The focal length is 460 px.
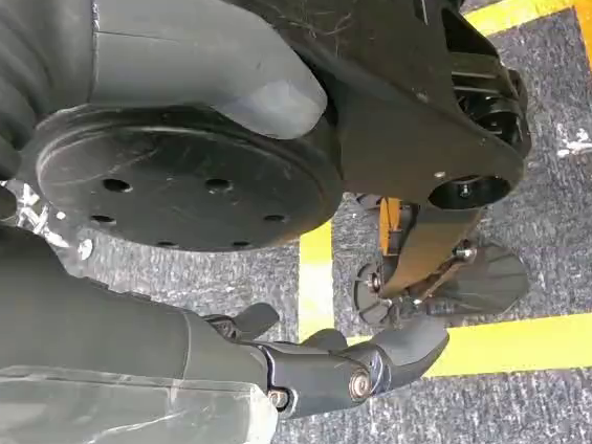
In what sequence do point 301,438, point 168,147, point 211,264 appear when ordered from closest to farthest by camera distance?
point 168,147
point 301,438
point 211,264

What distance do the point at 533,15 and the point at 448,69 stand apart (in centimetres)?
65.3

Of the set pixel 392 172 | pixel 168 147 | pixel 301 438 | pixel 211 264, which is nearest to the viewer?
pixel 168 147

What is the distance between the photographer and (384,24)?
0.188 metres

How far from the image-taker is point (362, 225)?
75.8 centimetres

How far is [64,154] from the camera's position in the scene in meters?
0.141

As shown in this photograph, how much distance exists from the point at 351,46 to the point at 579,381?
0.538 meters

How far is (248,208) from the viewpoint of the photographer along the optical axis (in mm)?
166

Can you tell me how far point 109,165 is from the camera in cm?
14.3

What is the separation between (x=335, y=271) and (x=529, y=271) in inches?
11.74

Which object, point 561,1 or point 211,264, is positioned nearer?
point 561,1

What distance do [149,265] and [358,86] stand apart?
2.907 feet

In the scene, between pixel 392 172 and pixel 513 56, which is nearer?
pixel 392 172

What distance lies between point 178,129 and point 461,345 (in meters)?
0.575

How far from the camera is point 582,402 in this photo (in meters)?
0.511

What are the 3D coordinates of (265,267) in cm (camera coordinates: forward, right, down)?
(83.0, -5.3, 8.2)

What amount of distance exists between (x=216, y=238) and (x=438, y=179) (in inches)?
5.18

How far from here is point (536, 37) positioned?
0.699 meters

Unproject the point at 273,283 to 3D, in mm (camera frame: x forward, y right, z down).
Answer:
(809, -37, 108)

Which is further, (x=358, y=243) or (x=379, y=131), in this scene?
(x=358, y=243)

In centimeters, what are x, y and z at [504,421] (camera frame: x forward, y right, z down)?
(54.9, 26.1, 24.9)

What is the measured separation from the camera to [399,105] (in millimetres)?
186

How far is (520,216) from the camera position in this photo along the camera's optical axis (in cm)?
61.8
